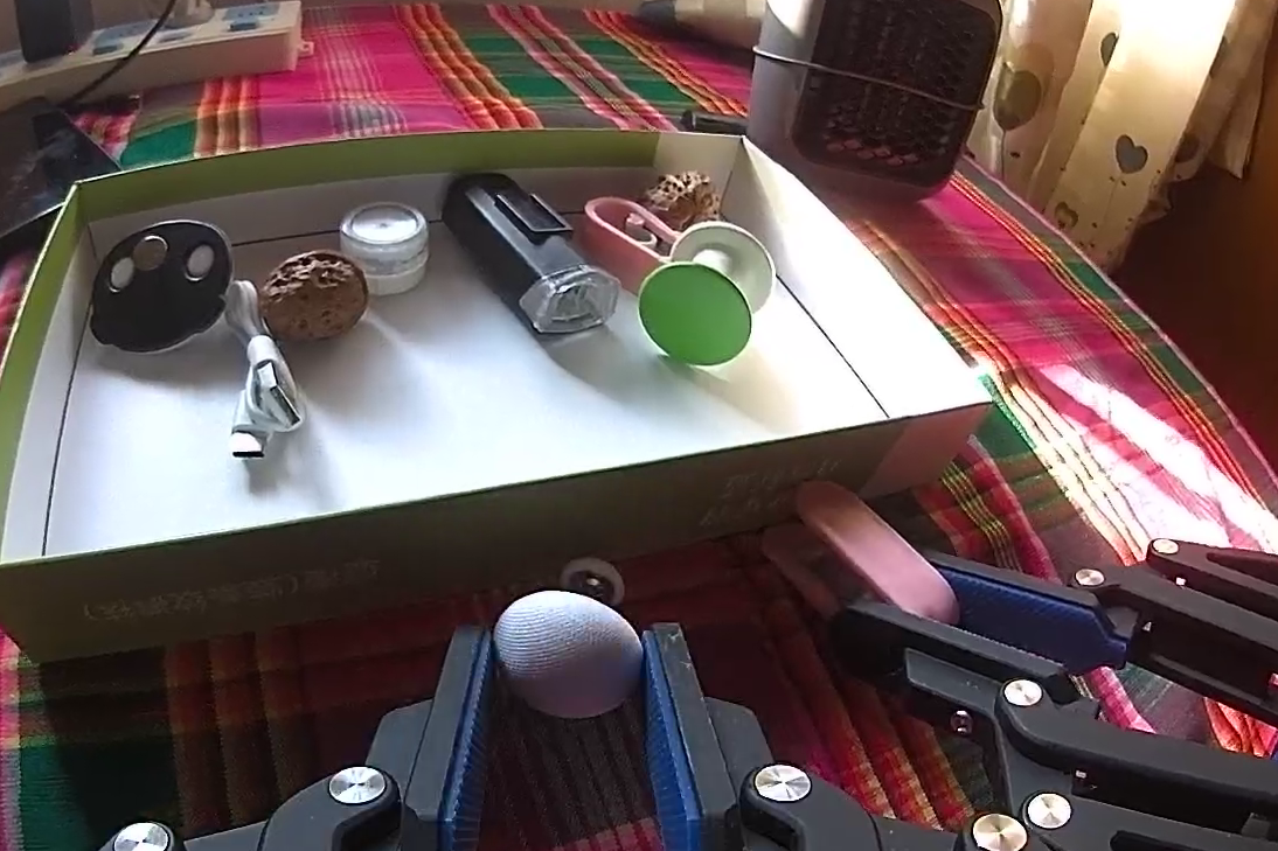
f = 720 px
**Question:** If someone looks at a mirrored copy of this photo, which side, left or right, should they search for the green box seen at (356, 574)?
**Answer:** Right.

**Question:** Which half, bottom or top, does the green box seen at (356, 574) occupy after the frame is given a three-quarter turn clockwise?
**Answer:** Bottom.

